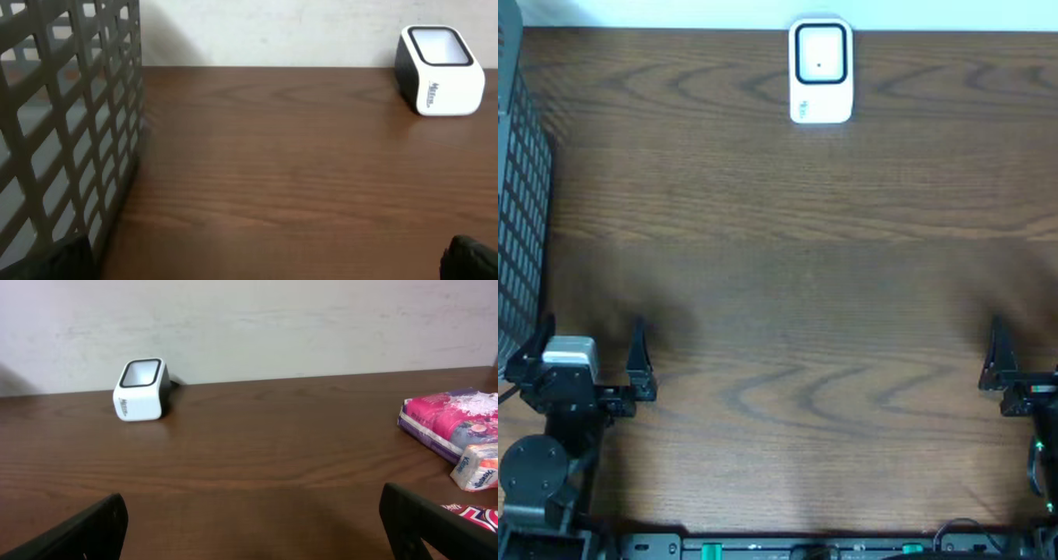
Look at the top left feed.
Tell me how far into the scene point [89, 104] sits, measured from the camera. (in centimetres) 22.3
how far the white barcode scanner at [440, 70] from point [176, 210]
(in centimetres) 35.4
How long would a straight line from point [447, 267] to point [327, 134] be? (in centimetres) 35.4
